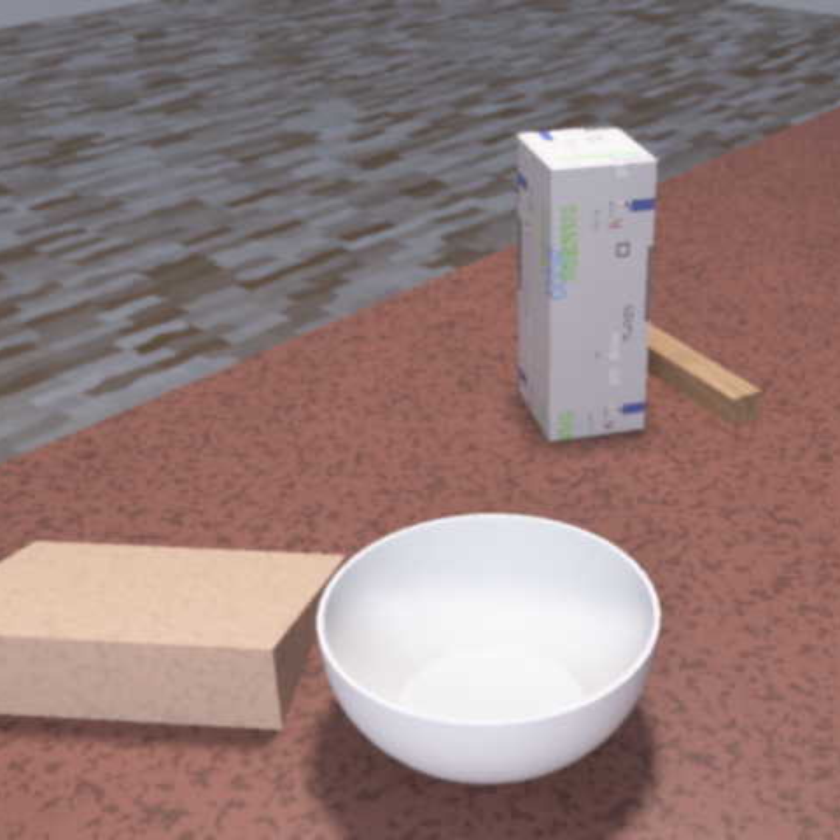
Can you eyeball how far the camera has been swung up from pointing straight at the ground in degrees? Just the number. 62
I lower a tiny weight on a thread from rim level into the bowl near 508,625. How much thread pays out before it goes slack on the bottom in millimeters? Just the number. 42
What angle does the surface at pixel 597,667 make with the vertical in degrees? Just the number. 45
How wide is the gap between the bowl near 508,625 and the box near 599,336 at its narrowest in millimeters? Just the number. 134
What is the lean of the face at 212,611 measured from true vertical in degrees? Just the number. 72
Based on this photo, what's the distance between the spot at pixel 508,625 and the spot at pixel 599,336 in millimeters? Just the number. 166
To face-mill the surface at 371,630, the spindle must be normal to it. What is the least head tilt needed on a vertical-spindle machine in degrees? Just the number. 59
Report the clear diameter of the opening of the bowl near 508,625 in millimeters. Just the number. 105
